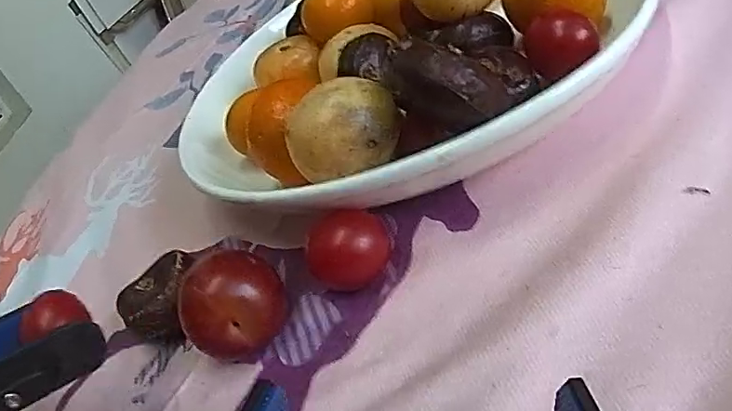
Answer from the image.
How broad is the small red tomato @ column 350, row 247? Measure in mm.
approx. 30 millimeters
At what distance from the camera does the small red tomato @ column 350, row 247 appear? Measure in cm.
approx. 19.6 centimeters
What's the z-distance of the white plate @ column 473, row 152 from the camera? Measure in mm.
approx. 180 millimeters
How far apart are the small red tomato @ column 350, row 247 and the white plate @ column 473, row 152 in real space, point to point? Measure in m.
approx. 0.054 meters
